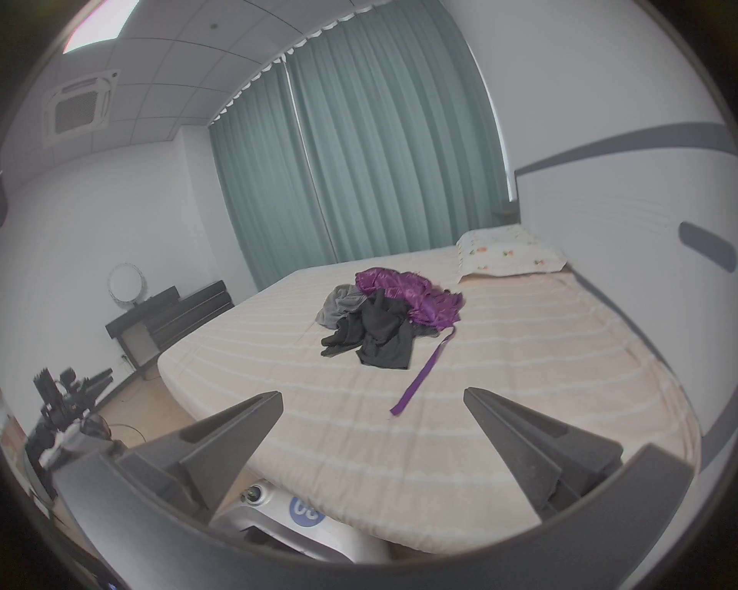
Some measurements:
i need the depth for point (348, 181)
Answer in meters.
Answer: 1.695
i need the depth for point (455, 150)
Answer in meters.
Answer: 1.277
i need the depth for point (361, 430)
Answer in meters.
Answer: 0.316
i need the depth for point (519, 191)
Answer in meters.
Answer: 0.936
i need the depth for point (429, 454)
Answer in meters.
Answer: 0.244
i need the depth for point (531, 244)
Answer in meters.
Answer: 0.662
